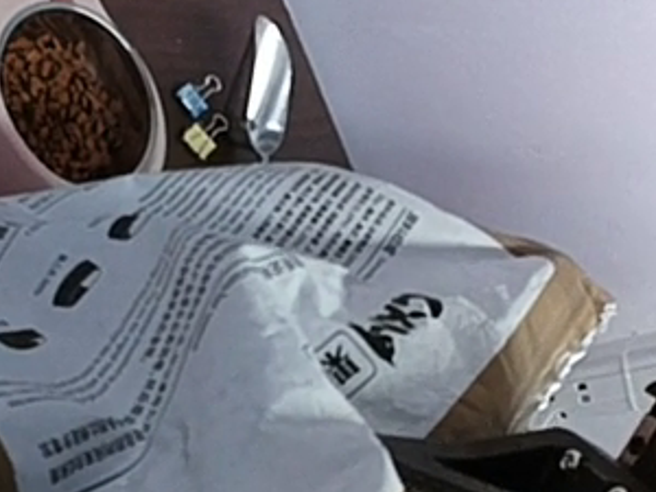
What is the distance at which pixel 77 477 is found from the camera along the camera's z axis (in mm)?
140

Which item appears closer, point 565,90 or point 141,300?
point 141,300

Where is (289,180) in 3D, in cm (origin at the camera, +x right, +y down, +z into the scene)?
(-1.4, -2.5, 27.5)

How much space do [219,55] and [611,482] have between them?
1.806 ft

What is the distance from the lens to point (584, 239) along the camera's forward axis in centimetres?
77.9

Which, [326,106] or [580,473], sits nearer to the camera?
[580,473]

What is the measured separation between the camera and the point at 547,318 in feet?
0.744

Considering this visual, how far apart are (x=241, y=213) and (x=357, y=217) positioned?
1.65 inches

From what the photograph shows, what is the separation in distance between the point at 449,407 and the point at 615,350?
0.386m

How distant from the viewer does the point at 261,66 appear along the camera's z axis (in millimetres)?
581

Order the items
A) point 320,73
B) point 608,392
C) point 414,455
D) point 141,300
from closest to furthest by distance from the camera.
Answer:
point 414,455
point 141,300
point 608,392
point 320,73

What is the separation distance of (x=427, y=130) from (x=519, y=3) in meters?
0.177

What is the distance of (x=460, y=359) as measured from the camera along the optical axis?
204mm

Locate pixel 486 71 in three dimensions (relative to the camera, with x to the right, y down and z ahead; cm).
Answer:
(17.5, -19.2, 78.3)

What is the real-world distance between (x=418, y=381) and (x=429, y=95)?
656 mm

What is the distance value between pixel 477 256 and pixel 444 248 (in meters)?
0.015

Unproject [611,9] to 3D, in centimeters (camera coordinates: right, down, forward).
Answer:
(30.0, -25.0, 71.6)

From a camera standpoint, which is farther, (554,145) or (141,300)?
(554,145)

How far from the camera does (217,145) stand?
583mm

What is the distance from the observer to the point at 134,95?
0.440 meters

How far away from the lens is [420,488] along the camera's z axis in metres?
0.139

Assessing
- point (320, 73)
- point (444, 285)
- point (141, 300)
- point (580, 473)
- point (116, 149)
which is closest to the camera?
point (580, 473)

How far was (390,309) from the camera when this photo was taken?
0.217 m
